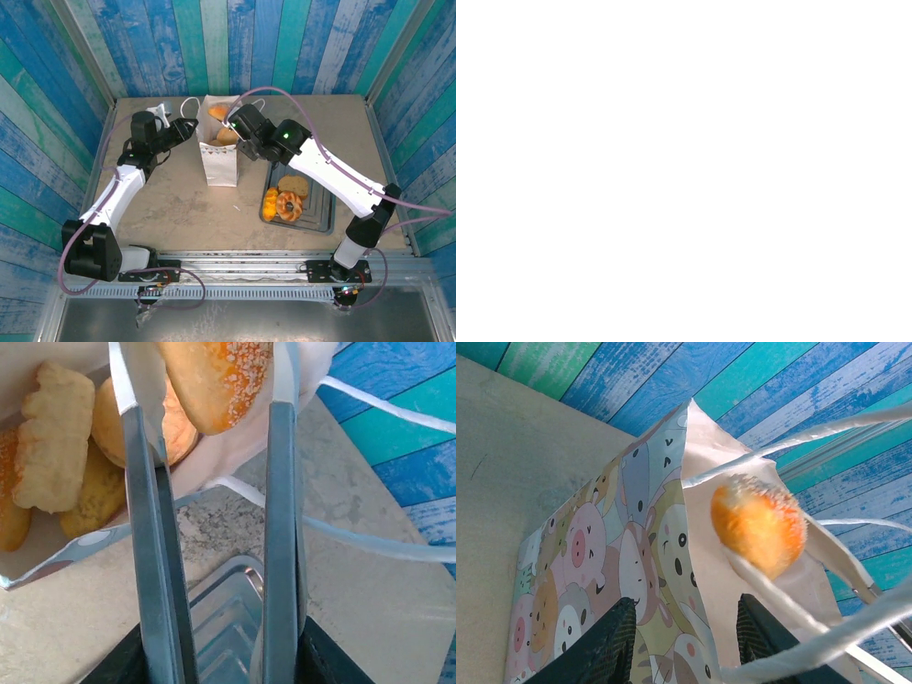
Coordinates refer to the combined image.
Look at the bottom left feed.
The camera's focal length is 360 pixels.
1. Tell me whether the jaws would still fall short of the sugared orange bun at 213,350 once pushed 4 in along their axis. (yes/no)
no
